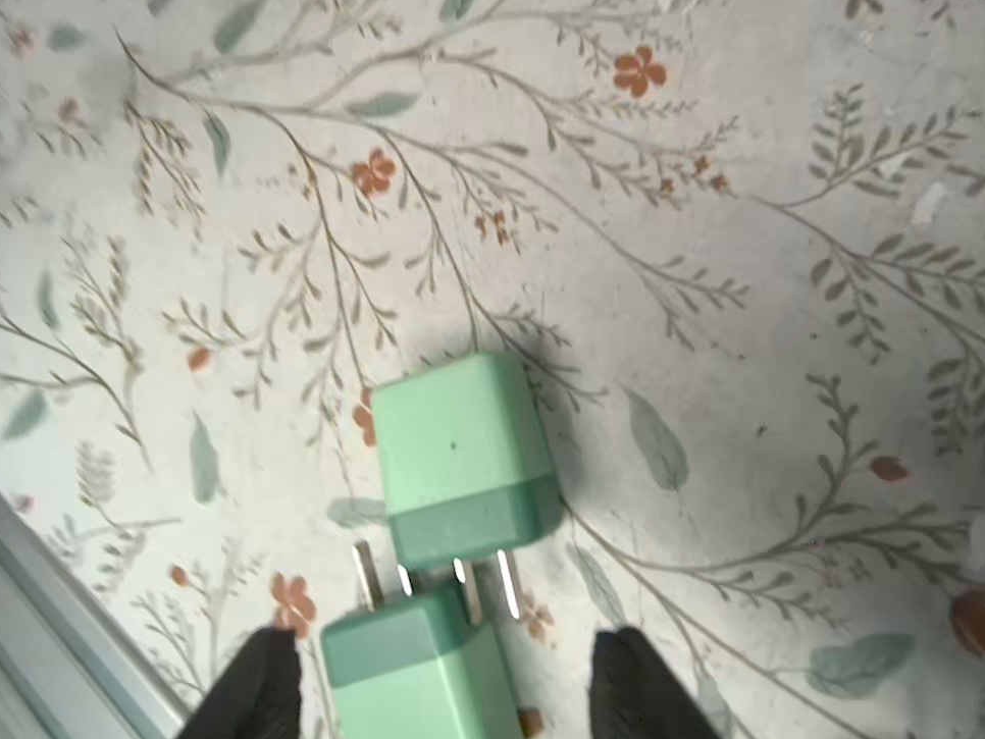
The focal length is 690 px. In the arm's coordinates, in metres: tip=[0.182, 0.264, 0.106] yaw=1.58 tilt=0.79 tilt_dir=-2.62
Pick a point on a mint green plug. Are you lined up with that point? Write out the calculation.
Mint green plug: pixel (424, 701)
Spot straight below the gripper: (624, 554)
Error right in the image ≈ -0.044 m
Error up in the image ≈ -0.033 m
Image right, in the arm's axes = (cos(yaw), sin(yaw)) = (cos(1.58), sin(1.58)) = (-0.009, 1.000)
Image up, in the arm's axes = (-sin(yaw), cos(yaw)) = (-1.000, -0.009)
Move = error right × image right + error up × image up = -0.044 × (-0.009, 1.000) + (-0.033) × (-1.000, -0.009) = (0.033, -0.044) m
New position = tip + move = (0.182, 0.264) + (0.033, -0.044) = (0.215, 0.220) m
Length of the move = √(0.033² + (-0.044)²) = 0.055 m
Lined up (within 0.02 m)? 0.055 ≥ 0.02, so no
